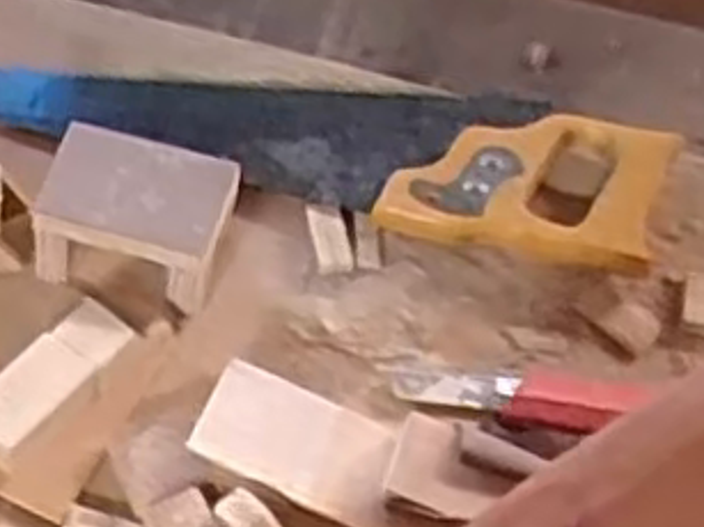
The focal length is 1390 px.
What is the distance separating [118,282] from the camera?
2.311 feet

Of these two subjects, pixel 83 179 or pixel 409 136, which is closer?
pixel 83 179

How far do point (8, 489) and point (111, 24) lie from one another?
11.61 inches

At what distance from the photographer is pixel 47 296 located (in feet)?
2.329

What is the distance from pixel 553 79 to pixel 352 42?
0.271m

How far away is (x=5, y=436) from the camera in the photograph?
0.626 meters

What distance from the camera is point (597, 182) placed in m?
0.779

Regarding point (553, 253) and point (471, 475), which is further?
point (553, 253)

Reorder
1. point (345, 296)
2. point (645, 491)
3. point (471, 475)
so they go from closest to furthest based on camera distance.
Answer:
point (645, 491), point (471, 475), point (345, 296)

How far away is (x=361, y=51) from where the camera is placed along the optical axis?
6.283 feet

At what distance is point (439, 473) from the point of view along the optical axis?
0.631m

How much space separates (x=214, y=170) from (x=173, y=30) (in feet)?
0.528

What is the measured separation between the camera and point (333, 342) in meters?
0.706

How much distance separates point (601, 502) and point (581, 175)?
333 mm

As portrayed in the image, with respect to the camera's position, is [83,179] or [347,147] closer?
[83,179]

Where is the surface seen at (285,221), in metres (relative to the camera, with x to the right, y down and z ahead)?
(-0.036, -0.023, 0.741)

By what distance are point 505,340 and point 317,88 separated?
0.598 ft

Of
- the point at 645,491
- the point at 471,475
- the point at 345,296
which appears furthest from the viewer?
the point at 345,296

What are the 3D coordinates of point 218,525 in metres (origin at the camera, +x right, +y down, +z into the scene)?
(-0.060, 0.117, 0.623)

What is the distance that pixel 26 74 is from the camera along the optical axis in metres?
0.776

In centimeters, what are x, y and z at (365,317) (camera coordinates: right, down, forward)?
(0.6, 2.7, 71.3)

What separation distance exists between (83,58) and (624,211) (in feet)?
1.021

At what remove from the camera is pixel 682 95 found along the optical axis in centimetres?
186.6
